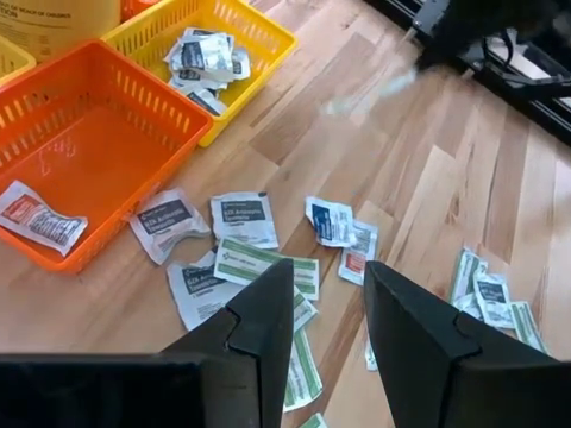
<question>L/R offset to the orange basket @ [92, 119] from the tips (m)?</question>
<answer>For the orange basket @ [92, 119]: 0.179m left.</answer>
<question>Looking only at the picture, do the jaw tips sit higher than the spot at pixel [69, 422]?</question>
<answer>Yes.</answer>
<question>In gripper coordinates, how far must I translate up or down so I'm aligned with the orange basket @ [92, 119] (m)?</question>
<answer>Shift 0.023m up.</answer>
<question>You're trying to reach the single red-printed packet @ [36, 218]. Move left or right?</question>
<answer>Easy: left.</answer>
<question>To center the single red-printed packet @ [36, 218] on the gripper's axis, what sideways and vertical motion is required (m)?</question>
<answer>The gripper should go 0.189m left and 0.035m down.</answer>
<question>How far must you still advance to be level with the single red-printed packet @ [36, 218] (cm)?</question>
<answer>The single red-printed packet @ [36, 218]: 14.9cm.</answer>
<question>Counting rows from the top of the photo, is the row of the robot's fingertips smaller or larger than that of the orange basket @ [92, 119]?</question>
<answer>The row number is larger for the robot's fingertips.</answer>
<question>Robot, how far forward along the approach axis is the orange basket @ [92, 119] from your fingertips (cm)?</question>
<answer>22.6cm from the fingertips.</answer>
